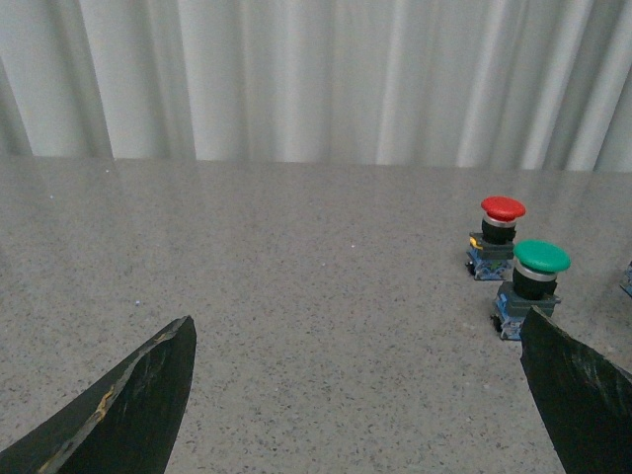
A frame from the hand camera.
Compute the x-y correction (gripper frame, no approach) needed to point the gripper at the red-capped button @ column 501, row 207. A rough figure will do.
Right: 16 centimetres; down: 8 centimetres.
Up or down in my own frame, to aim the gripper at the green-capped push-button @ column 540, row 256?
Down.
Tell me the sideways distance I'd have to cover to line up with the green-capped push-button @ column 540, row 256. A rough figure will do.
Right: 15 centimetres.
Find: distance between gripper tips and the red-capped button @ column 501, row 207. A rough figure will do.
30 centimetres.
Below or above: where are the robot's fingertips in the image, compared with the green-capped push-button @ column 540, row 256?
Below.
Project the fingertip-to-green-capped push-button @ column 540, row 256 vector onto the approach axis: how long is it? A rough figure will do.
16 centimetres.
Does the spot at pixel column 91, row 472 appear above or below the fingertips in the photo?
Below.
